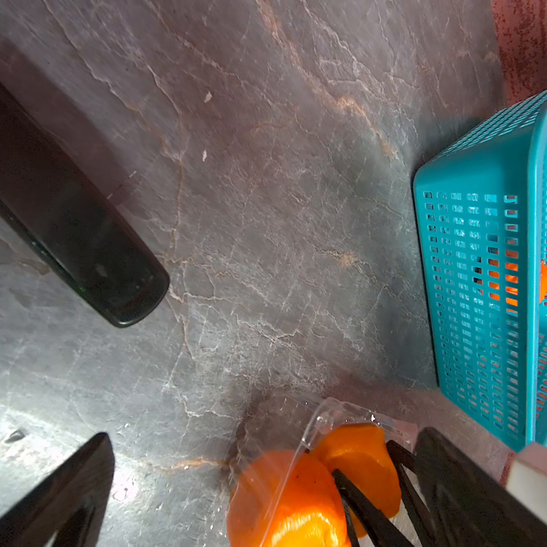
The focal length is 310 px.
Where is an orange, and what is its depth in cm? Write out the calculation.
Location: (352, 451)
Endpoints: (332, 431), (398, 484)
Apparent span = sqrt((398 - 332)**2 + (484 - 431)**2) = 85 px
Real span ~ 5.9 cm
Distance = focal length * real span / apparent span = 310 * 5.9 / 85 = 21.5 cm
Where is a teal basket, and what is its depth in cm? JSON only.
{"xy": [513, 190], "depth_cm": 21.7}
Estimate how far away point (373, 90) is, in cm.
25.0
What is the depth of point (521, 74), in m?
0.403
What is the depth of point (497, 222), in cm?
23.7
